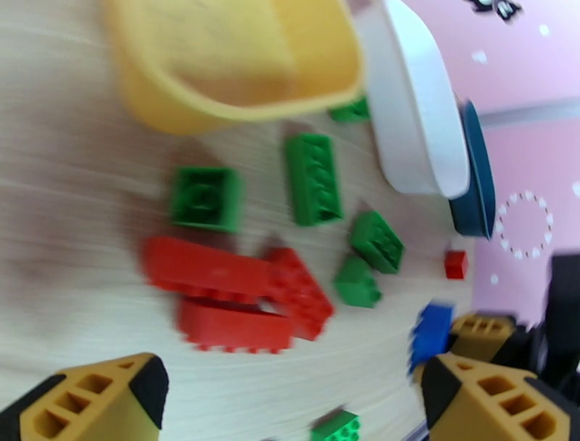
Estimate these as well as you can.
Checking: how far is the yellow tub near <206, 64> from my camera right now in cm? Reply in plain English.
The yellow tub near <206, 64> lies at roughly 17.1 cm from the camera.

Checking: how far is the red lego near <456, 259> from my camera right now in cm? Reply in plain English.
The red lego near <456, 259> lies at roughly 43.5 cm from the camera.

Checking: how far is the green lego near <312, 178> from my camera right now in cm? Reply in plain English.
The green lego near <312, 178> lies at roughly 20.9 cm from the camera.

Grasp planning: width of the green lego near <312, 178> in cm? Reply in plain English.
The real width of the green lego near <312, 178> is roughly 3.5 cm.

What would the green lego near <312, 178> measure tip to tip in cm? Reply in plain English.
End to end, the green lego near <312, 178> spans about 6.4 cm.

